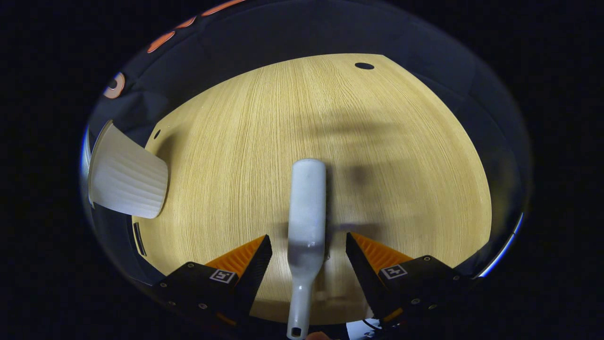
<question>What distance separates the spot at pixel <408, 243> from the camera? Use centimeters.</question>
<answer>13.5 cm, roughly.</answer>
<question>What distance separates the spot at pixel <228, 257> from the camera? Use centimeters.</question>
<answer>9.9 cm, roughly.</answer>
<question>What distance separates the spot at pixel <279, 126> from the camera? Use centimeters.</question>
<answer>22.0 cm, roughly.</answer>
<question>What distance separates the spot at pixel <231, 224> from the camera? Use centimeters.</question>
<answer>18.6 cm, roughly.</answer>
